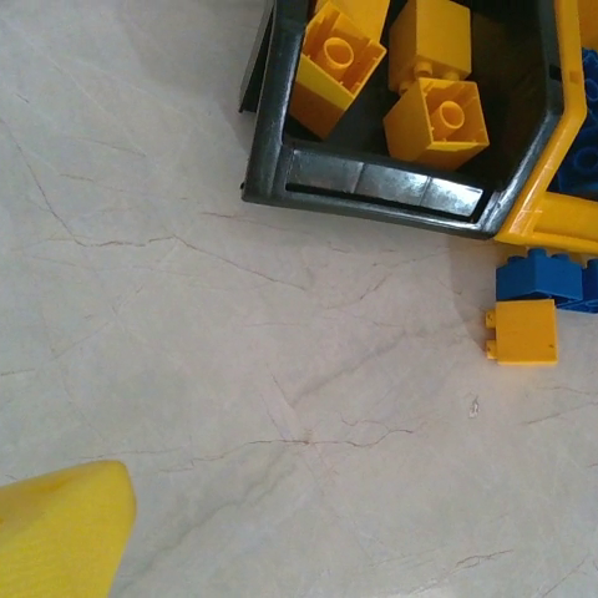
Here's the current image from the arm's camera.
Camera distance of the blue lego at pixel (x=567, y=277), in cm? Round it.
about 25 cm
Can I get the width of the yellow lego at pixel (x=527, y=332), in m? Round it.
about 0.03 m
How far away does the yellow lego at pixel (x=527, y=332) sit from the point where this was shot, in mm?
about 242 mm
